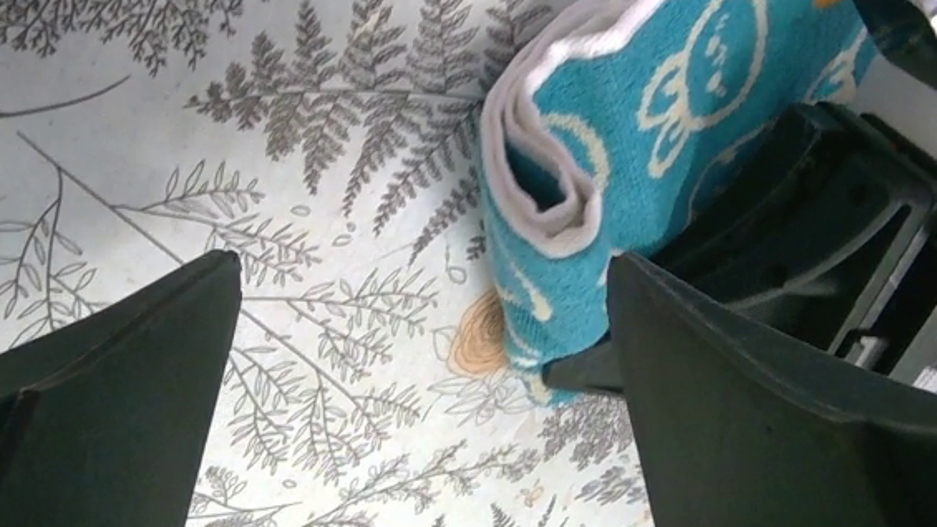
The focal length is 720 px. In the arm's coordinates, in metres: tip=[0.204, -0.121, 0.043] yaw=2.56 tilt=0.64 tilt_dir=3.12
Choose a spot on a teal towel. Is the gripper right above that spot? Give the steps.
Teal towel: at (634, 101)
Where the gripper would land: (336, 178)
Gap right in the image ~ 0.082 m
Gap up in the image ~ 0.008 m
Image right, in the arm's axes = (cos(yaw), sin(yaw)) = (cos(2.56), sin(2.56)) = (-0.836, 0.549)
Image up, in the arm's axes = (-sin(yaw), cos(yaw)) = (-0.549, -0.836)
Move = gap right * image right + gap up * image up = 0.082 * (-0.836, 0.549) + 0.008 * (-0.549, -0.836) = (-0.073, 0.038) m
Target = tip + move = (0.204, -0.121) + (-0.073, 0.038) = (0.131, -0.083) m
Distance to move = sqrt((-0.073)**2 + 0.038**2) = 0.082 m
Lined up (within 0.02 m)? 0.082 >= 0.02, so no
